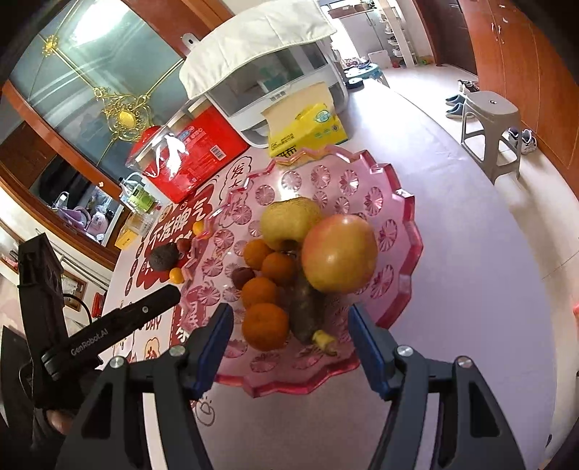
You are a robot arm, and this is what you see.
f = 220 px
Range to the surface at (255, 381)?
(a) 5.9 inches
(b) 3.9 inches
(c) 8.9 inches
a
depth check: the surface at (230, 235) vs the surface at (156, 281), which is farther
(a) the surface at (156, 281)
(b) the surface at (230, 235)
a
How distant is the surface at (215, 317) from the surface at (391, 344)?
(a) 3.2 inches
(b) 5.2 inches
a
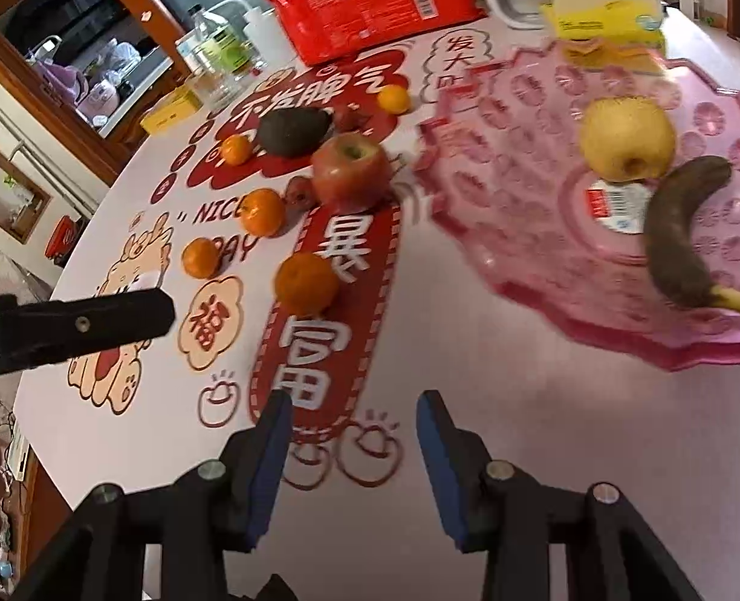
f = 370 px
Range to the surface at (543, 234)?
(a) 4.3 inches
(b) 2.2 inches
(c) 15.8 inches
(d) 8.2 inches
d
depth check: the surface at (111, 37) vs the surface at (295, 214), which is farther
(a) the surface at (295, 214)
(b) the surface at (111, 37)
b
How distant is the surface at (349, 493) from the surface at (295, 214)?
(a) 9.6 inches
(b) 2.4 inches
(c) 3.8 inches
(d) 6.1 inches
a
